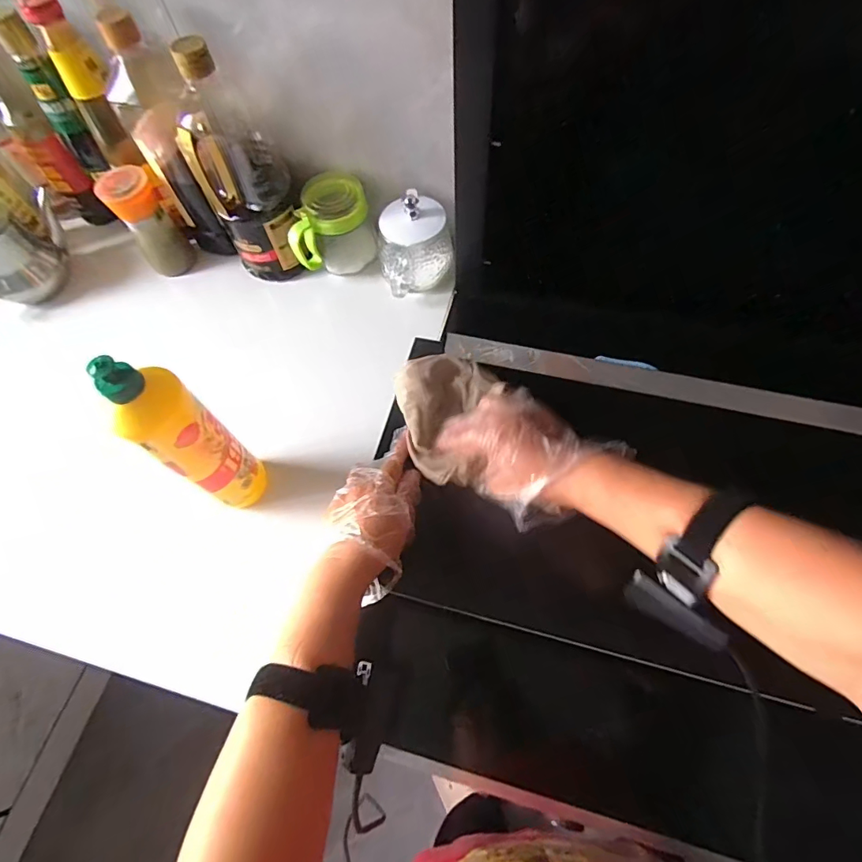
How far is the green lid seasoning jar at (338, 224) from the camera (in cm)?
61.4
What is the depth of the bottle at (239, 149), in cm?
56.4
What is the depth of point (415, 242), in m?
0.55
